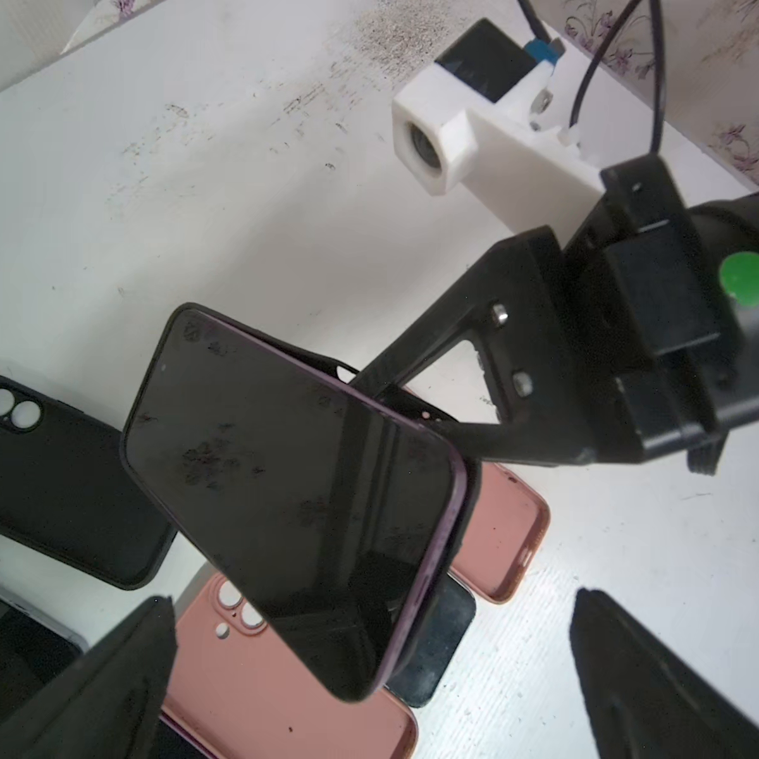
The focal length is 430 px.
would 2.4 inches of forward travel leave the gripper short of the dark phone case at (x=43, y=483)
yes

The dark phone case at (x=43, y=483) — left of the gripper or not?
yes

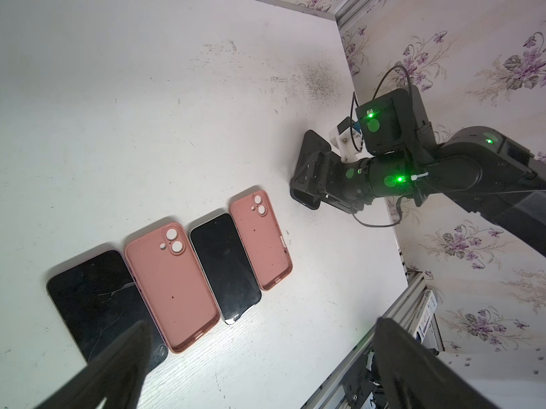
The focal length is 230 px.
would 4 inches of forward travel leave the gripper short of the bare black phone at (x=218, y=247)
yes

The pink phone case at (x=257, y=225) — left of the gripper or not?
yes

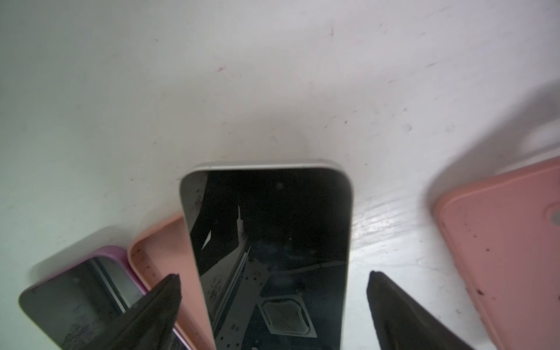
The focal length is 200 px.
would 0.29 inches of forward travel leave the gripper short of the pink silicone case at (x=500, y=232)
yes

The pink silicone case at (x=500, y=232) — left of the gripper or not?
no

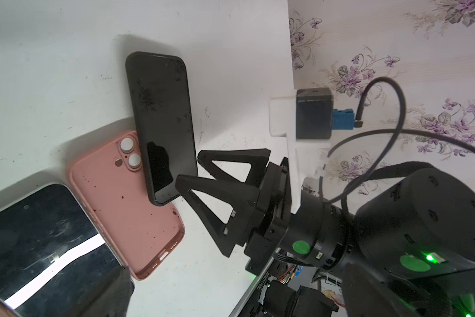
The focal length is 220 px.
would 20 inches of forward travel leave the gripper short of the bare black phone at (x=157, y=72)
no

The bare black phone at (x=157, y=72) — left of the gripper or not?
yes

